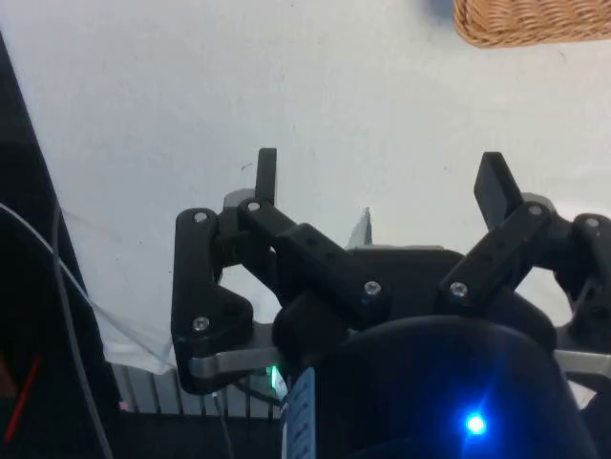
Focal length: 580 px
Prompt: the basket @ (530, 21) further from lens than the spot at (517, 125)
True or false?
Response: False

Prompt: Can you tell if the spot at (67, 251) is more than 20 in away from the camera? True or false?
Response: True

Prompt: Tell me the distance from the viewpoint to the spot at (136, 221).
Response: Roughly 73.1 cm

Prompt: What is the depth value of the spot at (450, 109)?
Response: Roughly 60.2 cm

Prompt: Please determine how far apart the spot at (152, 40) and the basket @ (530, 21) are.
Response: Roughly 34.2 cm

